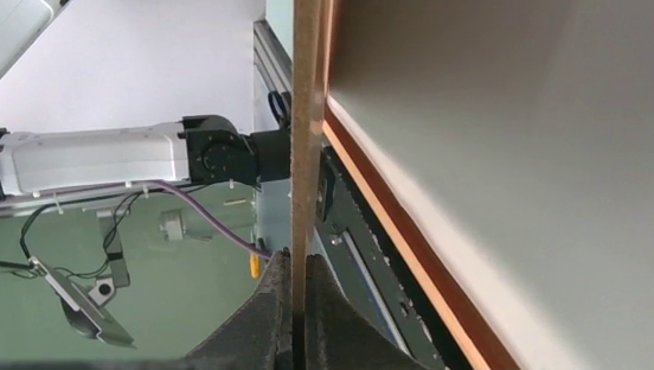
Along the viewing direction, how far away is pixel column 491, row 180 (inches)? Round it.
11
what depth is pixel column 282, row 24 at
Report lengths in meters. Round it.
0.69
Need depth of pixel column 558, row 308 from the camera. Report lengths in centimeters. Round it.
25
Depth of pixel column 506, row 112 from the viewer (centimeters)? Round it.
27
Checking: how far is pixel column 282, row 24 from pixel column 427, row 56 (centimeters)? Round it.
40
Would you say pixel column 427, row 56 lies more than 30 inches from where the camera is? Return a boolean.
False
